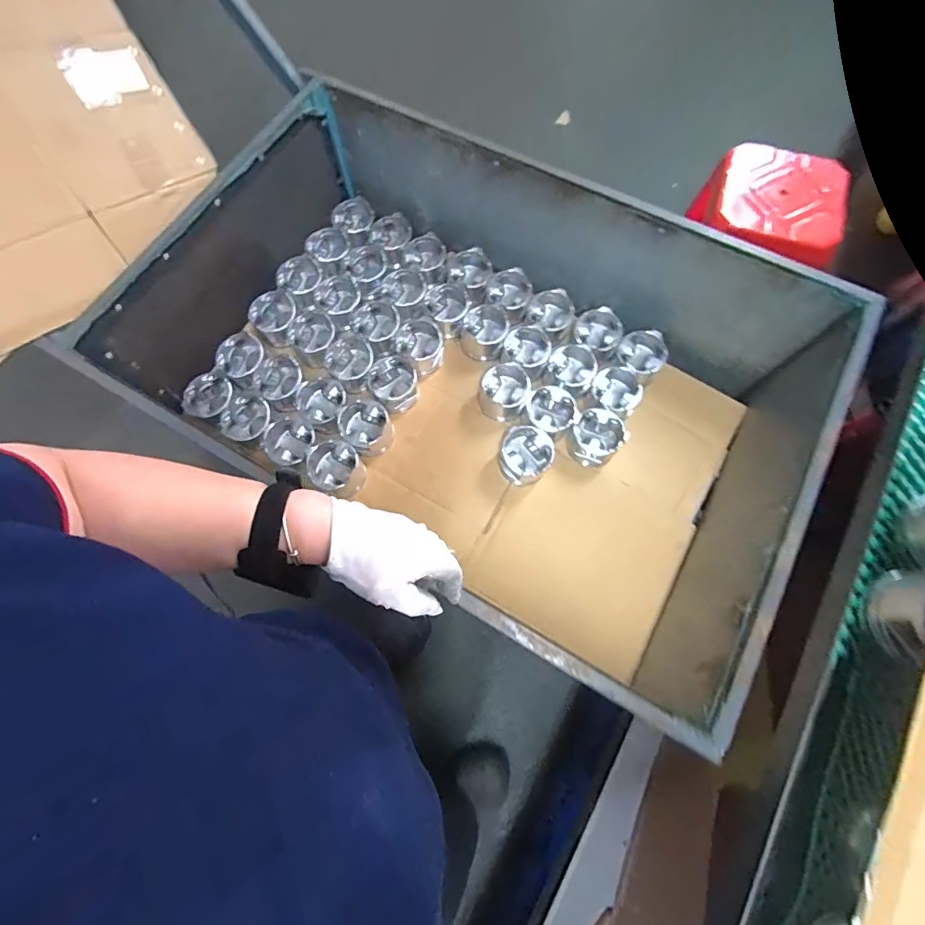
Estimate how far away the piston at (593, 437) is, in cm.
94.1
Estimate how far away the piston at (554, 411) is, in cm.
94.2
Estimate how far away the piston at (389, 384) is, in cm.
96.5
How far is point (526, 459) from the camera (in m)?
0.876
